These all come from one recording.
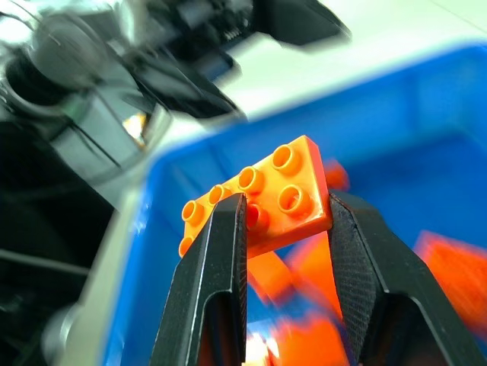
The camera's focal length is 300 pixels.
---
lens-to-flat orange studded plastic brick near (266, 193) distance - 0.10 m.
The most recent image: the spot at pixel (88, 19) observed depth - 0.22 m.
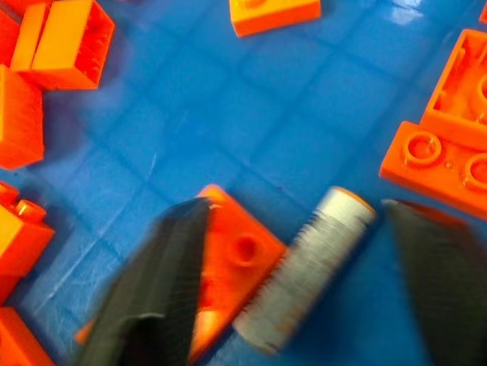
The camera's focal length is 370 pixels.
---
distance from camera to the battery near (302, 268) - 0.10 m.
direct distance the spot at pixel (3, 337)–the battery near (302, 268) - 0.09 m.
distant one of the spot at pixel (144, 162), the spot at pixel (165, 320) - The spot at pixel (144, 162).
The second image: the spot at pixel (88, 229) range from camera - 0.13 m.
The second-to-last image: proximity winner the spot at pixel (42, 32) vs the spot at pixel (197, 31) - The spot at pixel (197, 31).
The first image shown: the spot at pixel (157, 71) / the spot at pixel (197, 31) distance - 0.04 m.
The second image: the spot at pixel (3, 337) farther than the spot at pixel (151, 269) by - 0.04 m.
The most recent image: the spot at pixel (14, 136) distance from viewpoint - 0.13 m.
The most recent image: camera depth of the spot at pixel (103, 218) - 0.13 m.
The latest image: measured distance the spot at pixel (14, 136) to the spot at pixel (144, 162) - 0.05 m.
